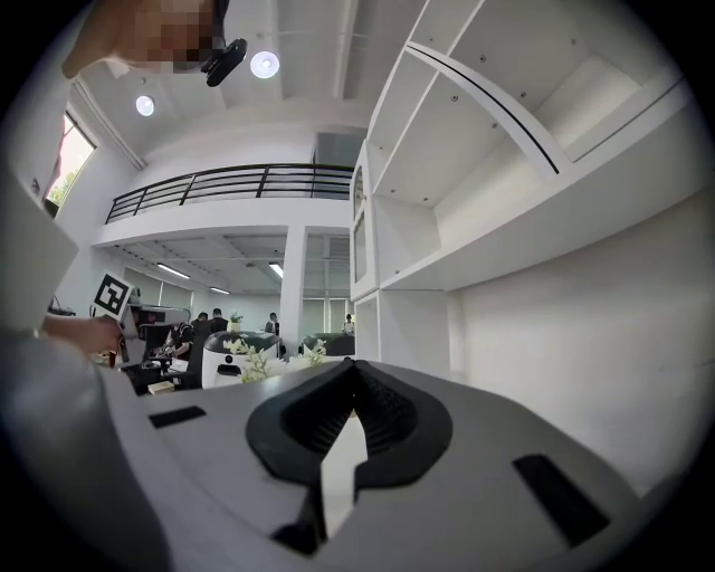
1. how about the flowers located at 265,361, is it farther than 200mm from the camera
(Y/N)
Y
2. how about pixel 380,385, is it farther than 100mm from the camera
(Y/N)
N
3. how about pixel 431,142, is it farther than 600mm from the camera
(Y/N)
N
